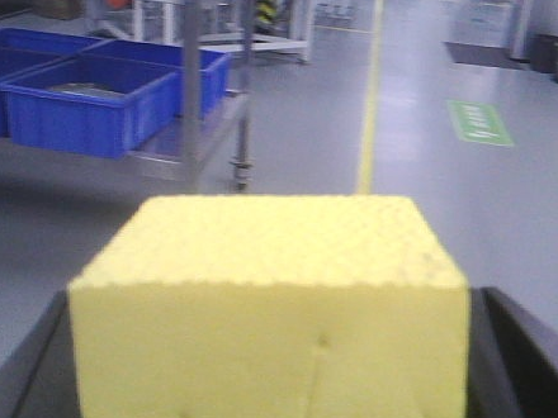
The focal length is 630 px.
How far does the camera sit from the spot at (x=557, y=264)? Report lengths in centimeters. A rough figure will do.
Answer:
239 cm
What's the z-distance of the yellow foam block near (x=270, y=348) from the camera? Report lengths in centimeters. A rough figure will do.
Answer:
8 cm
Depth of the shelf near (x=188, y=56) from the viewer? Report lengths in centimeters. A rough figure will do.
Answer:
167 cm
